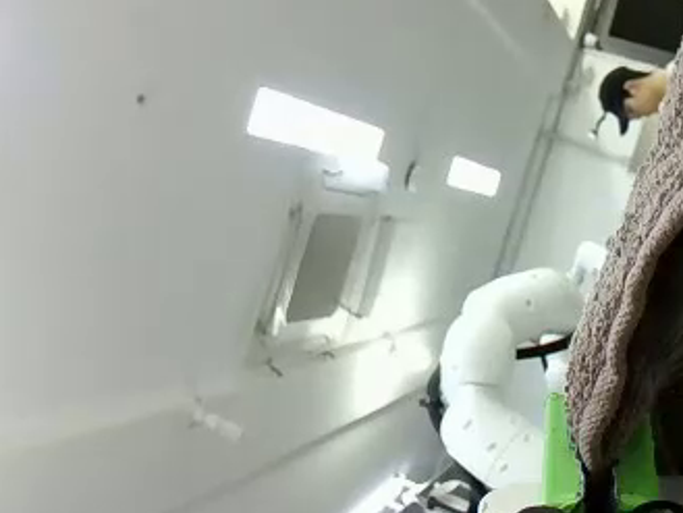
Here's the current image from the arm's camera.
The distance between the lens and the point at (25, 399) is 6.9 feet.
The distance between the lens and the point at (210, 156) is 8.4 feet.
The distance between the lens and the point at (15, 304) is 6.5 feet.
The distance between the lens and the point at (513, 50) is 15.8 feet.
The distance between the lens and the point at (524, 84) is 17.0 feet.
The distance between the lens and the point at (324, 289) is 11.6 feet.
